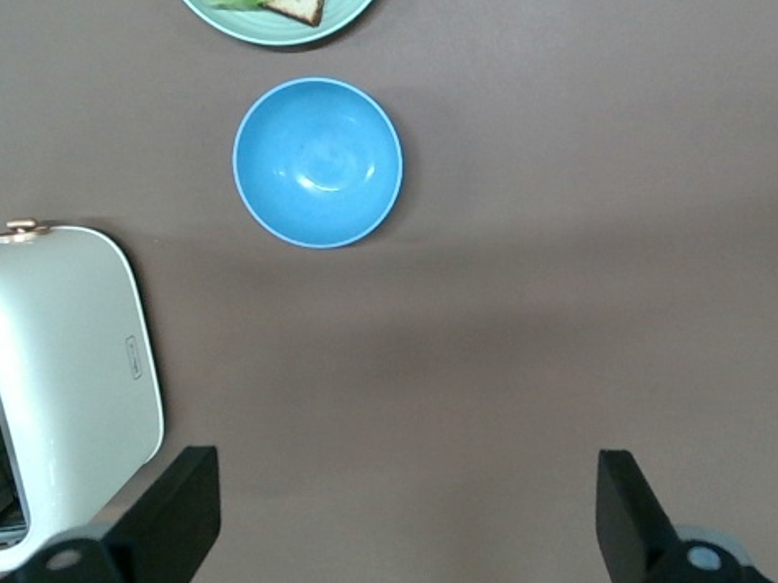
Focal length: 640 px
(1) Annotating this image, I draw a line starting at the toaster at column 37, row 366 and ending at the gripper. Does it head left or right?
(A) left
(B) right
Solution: (B) right
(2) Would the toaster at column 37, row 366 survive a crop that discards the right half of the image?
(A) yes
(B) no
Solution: (A) yes
